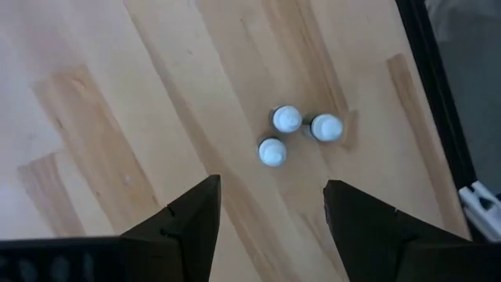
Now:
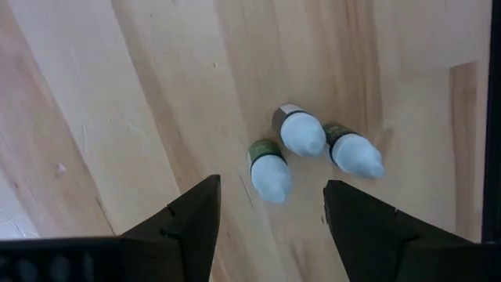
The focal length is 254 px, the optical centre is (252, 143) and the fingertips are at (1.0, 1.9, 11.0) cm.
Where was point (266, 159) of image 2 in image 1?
[269, 147]
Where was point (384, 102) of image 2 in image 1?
[345, 92]
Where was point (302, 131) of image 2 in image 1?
[290, 118]
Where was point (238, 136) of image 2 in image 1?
[246, 135]
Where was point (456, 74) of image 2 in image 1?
[391, 63]
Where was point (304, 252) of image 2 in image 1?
[314, 221]
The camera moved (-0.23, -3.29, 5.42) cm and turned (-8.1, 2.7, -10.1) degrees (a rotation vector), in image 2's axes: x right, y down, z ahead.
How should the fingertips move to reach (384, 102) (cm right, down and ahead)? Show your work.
Same point in image 1: (345, 92)
Lens distortion: small
Corrected for the turn = (345, 92) rotated by (8.1, -2.7, 10.1) degrees = (345, 71)
Shift in x = 345 − 384 = -39 px
Pixels from centre = 345 − 252 = 93 px
Depth = (focal length × move right − pixels from centre × move ahead) / shift = (254 × (-0.23) − 93 × 5.42) / (-39) = (-58.42 − 504.06) / (-39) = -562.48 / (-39) = 14.4 cm
Right of the camera = (x − centre x) × depth / focal length = (384 − 252) × 14.4 / 254 = 7.5 cm
Down from the camera = (y − centre y) × depth / focal length = (102 − 143) × 14.4 / 254 = -2.3 cm
From the fingertips = (right, down, depth) − fingertips = (7.5, -2.3, 14.4) − (1.0, 1.9, 11.0) = (6.5, -4.2, 3.4) cm
If I closed now, would that point be between the fingertips? no
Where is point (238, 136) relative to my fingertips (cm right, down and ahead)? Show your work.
Same point in image 1: (246, 135)
Lens distortion: small
Corrected for the turn = (246, 135) rotated by (8.1, -2.7, 10.1) degrees = (239, 97)
Shift in y = 97 − 136 = -39 px
Pixels from centre = 97 − 143 = -46 px
Depth = (focal length × move down − pixels from centre × move ahead) / shift = (254 × (-3.29) − (-46) × 5.42) / (-39) = (-835.66 − (-249.32)) / (-39) = -586.34 / (-39) = 15.0 cm
Right of the camera = (x − centre x) × depth / focal length = (238 − 252) × 15.0 / 254 = -0.8 cm
Down from the camera = (y − centre y) × depth / focal length = (136 − 143) × 15.0 / 254 = -0.4 cm
From the fingertips = (right, down, depth) − fingertips = (-0.8, -0.4, 15.0) − (1.0, 1.9, 11.0) = (-1.8, -2.3, 4.0) cm
If I closed now, would that point be between the fingertips? no
